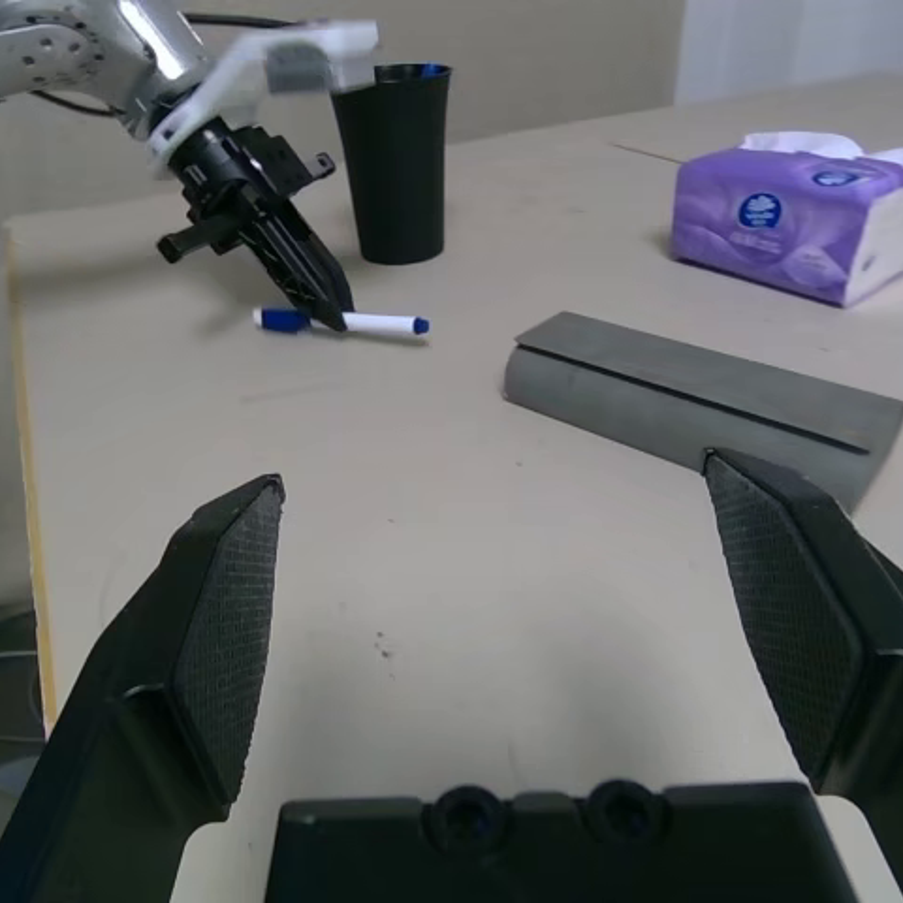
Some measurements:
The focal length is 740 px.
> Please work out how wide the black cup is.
64 millimetres
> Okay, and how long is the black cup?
131 millimetres
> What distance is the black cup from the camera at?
470 millimetres
